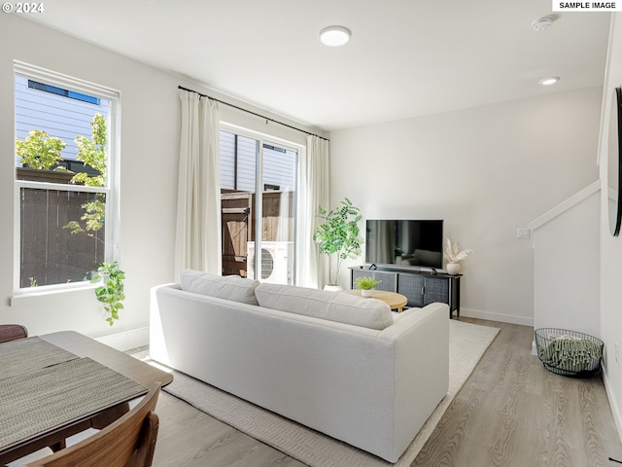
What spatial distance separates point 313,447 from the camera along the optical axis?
75.0 inches

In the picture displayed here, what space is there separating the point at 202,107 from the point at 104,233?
1.71 meters

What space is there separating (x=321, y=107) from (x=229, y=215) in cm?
191

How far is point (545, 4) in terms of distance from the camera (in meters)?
2.49

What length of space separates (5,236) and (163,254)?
1.30 metres

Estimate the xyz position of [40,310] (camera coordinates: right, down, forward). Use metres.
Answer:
(-2.18, 0.62, 2.89)

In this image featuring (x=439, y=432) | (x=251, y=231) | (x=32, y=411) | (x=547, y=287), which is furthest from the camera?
(x=251, y=231)

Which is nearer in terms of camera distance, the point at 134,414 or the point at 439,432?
the point at 134,414

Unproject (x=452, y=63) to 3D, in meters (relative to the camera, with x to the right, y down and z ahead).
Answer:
(1.36, -1.63, 3.45)

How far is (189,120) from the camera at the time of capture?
3828mm

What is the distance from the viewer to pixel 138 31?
2932 mm

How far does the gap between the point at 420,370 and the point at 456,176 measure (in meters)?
3.58

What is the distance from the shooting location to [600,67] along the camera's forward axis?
349 centimetres

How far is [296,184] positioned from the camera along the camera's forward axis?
5789 mm

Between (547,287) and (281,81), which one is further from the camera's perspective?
(281,81)

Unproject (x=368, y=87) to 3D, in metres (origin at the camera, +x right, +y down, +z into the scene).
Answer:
(0.66, -1.67, 4.09)

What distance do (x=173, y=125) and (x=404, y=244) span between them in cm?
328

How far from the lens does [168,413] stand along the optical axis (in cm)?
224

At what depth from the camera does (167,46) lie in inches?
125

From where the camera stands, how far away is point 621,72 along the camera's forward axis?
6.89ft

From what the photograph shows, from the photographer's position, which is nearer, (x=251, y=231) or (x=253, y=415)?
(x=253, y=415)

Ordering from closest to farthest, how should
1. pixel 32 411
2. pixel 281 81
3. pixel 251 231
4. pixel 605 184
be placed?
pixel 32 411 → pixel 605 184 → pixel 281 81 → pixel 251 231

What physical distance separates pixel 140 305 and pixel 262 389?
1956 mm
